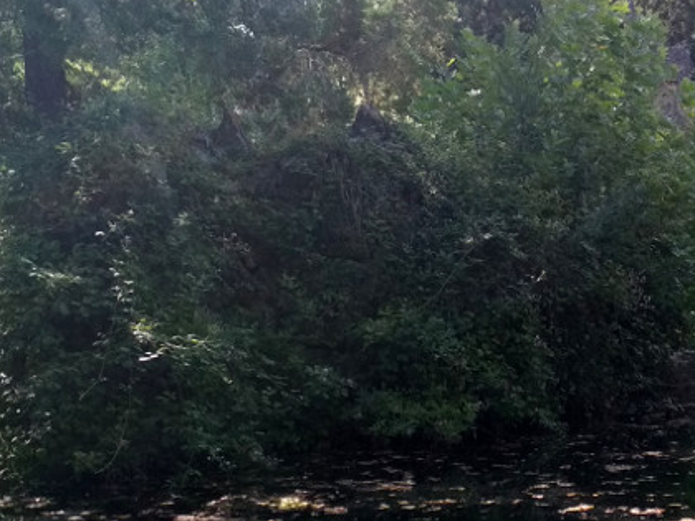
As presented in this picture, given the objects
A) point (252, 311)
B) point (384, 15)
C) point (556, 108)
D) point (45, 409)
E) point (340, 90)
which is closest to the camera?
point (45, 409)

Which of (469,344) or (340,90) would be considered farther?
(340,90)

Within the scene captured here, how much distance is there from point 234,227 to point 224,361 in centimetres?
231

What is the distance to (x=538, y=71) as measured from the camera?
60.7ft

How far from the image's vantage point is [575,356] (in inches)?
623

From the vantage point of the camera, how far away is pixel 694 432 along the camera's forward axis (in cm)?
1452

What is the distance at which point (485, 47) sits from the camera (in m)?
20.5

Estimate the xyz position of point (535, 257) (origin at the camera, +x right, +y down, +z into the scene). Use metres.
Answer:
(2.16, -0.04, 15.59)

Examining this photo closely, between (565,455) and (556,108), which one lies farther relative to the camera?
(556,108)

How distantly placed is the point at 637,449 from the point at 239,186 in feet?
16.5

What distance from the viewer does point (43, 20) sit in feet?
50.9

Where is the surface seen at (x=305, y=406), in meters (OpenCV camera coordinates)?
(-0.42, 1.46, 13.79)

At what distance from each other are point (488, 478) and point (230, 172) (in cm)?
469

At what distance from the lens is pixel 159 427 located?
1260cm

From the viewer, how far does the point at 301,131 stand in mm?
15346

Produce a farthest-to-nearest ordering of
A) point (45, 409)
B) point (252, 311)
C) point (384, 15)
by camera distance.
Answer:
point (384, 15) > point (252, 311) > point (45, 409)

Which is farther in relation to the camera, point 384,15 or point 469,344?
point 384,15

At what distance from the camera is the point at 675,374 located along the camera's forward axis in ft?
64.4

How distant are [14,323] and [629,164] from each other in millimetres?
9018

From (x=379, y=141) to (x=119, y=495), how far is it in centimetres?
562

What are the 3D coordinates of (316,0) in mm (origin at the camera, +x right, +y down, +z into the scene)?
(-394, -3528, 18897)

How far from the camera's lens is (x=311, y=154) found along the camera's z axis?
15.1 metres

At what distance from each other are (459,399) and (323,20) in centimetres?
701
